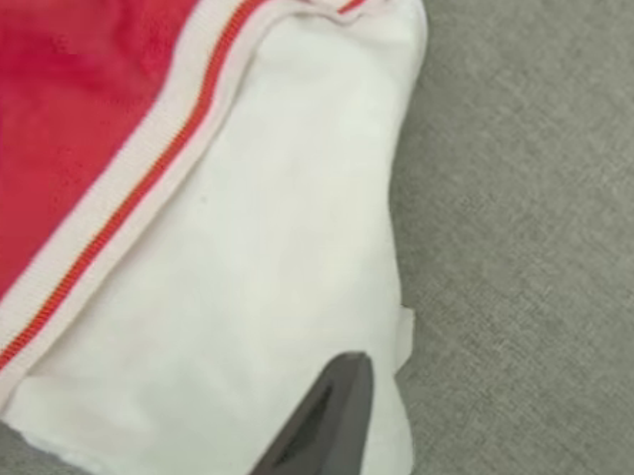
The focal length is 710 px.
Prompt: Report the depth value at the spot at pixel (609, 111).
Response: 0.194 meters

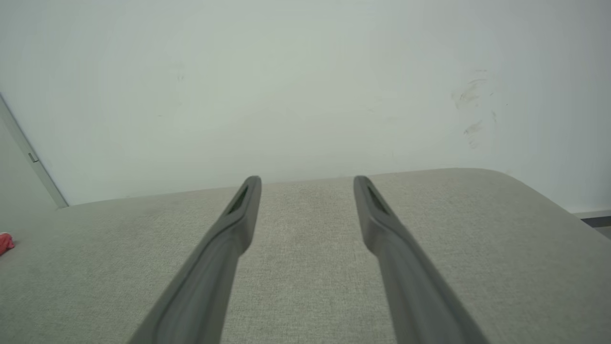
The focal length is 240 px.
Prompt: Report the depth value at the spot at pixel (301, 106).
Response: 0.623 meters

